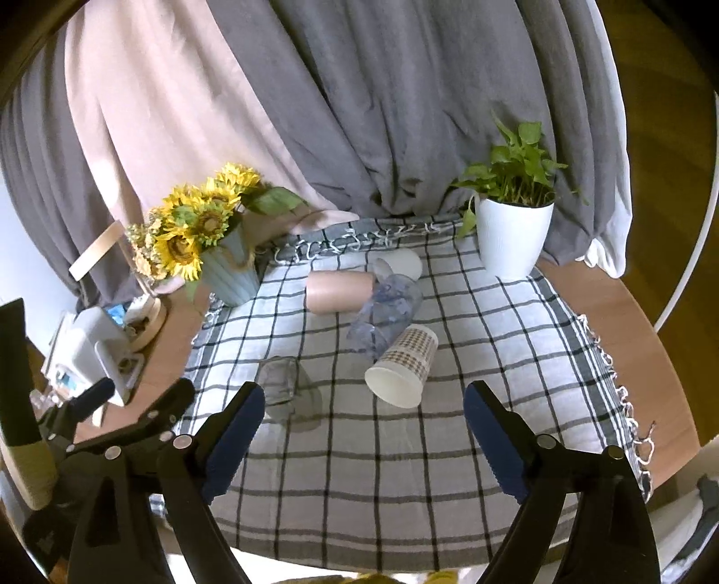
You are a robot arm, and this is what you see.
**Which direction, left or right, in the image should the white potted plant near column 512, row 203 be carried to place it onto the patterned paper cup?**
left

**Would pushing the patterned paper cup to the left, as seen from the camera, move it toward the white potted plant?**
no

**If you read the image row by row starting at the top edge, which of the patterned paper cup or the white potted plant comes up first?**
the white potted plant

